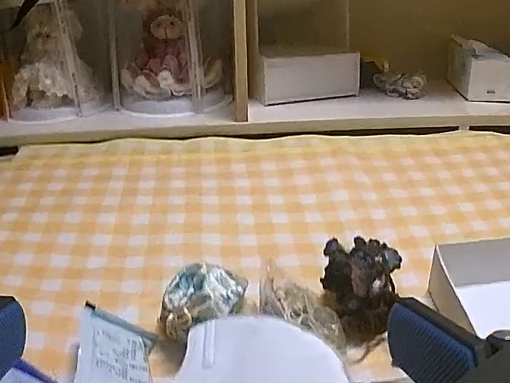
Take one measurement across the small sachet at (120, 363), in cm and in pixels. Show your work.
True size ≈ 6.2 cm
Edges: (77, 346), (152, 376)
Size in pixels = √((152 - 77)² + (376 - 346)²) = 81 px
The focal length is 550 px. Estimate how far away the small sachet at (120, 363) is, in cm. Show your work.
Depth = focal length · true size / size in pixels = 550 · 6.2 / 81 = 42.1 cm
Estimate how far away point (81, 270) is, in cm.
53.7
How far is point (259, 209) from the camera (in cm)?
64.0
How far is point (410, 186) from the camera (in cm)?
66.9
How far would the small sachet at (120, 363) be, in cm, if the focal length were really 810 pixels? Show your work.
Depth = focal length · true size / size in pixels = 810 · 6.2 / 81 = 62.0 cm
